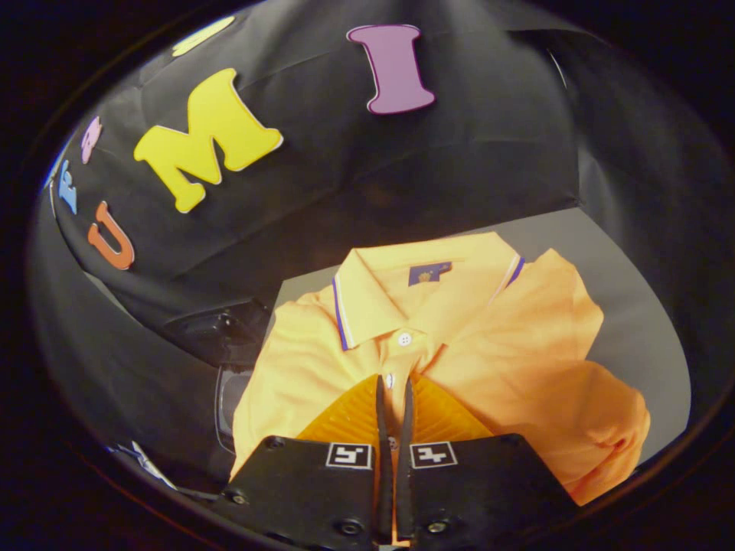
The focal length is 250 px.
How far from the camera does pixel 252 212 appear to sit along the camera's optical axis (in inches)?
21.45

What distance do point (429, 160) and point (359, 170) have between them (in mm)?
160

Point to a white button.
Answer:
(404, 338)

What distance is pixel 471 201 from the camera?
1.841 ft

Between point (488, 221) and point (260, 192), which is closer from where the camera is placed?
point (260, 192)

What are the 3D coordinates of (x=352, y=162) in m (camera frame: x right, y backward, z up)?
(-0.039, -0.485, 0.281)

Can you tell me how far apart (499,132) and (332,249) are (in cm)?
54.8

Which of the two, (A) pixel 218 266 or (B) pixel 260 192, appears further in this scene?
(A) pixel 218 266

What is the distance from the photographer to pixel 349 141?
1.449ft

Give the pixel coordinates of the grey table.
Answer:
[612,252]

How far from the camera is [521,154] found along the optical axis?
0.421 meters

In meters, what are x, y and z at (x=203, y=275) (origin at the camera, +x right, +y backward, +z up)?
(-0.560, -0.697, 0.000)

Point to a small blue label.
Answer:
(429, 273)

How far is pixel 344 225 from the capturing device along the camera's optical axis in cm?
61.9

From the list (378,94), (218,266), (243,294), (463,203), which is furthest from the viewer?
(243,294)

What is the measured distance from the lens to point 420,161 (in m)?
0.487

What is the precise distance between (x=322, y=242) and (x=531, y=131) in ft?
2.044

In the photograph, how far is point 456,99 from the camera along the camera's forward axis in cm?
35.3

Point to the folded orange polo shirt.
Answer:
[512, 344]

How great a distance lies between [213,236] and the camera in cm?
58.3

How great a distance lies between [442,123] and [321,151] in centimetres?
26.6
